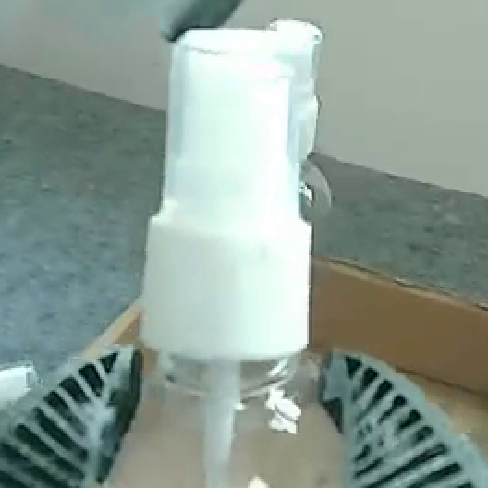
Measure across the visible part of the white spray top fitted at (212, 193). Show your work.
Real span ≈ 1.7 cm
Edge pixels: (164, 192), (299, 196)
Span in pixels = sqrt((299 - 164)^2 + (196 - 192)^2) = 135 px
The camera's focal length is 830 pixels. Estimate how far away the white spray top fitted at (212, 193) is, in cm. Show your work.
Depth = focal length * real span / span in pixels = 830 * 1.7 / 135 = 10.5 cm
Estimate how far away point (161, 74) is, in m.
0.53
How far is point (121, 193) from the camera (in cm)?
44.4
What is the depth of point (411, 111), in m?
0.47
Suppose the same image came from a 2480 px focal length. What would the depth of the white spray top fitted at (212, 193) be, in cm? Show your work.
Depth = focal length * real span / span in pixels = 2480 * 1.7 / 135 = 31.2 cm
